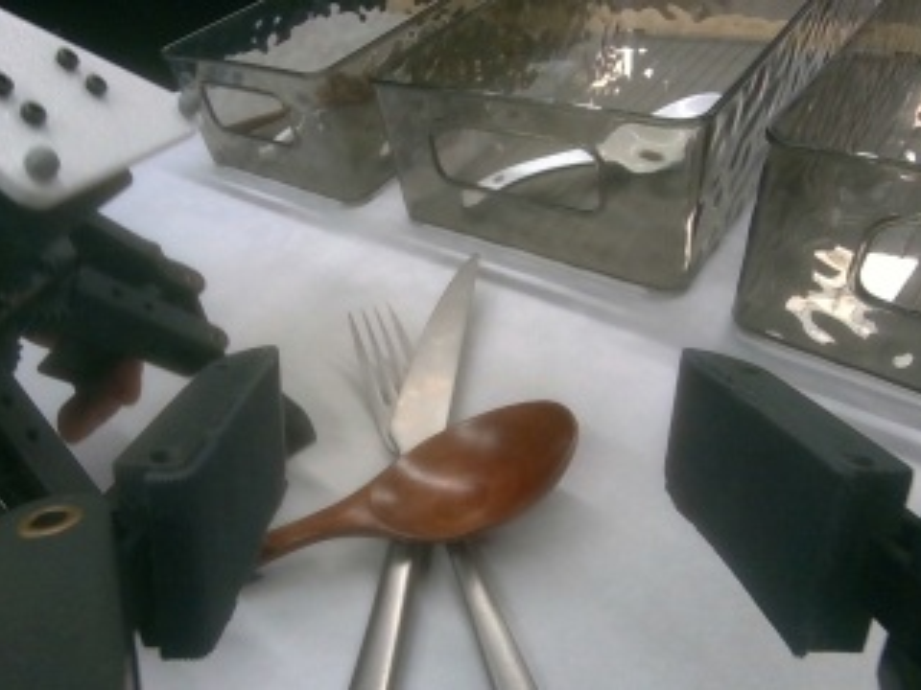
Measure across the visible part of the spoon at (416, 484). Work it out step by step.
Actual size ≈ 2.8 cm
Edges: (404, 454), (438, 539)
Apparent size = √((438 − 404)² + (539 − 454)²) = 92 px
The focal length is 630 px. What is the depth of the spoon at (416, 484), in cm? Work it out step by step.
Depth = focal length × actual size / apparent size = 630 × 2.8 / 92 = 19.2 cm
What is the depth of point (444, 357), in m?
0.24
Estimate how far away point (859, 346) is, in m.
0.20
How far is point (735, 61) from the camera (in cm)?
38.8
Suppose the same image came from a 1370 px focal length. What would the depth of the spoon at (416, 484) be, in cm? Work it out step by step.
Depth = focal length × actual size / apparent size = 1370 × 2.8 / 92 = 41.7 cm
